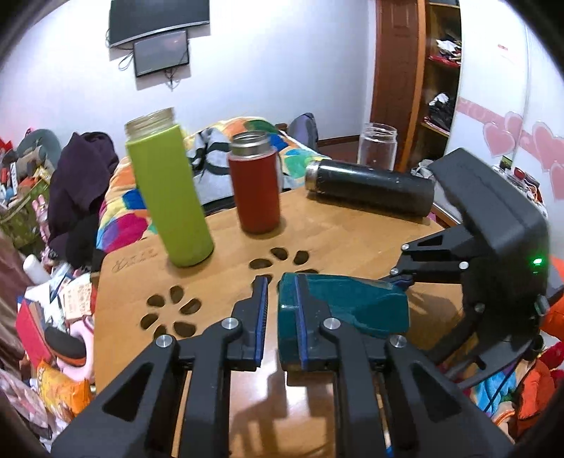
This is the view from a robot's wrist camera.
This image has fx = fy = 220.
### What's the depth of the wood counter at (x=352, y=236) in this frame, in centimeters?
Roughly 28.1 centimeters.

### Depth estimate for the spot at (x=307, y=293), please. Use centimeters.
About 10.3 centimeters.

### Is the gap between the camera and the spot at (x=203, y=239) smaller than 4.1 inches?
No

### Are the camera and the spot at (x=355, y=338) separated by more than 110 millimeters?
No

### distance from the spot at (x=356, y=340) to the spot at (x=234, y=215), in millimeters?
292 millimeters

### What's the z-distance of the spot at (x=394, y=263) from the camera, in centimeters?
23.8 centimeters.

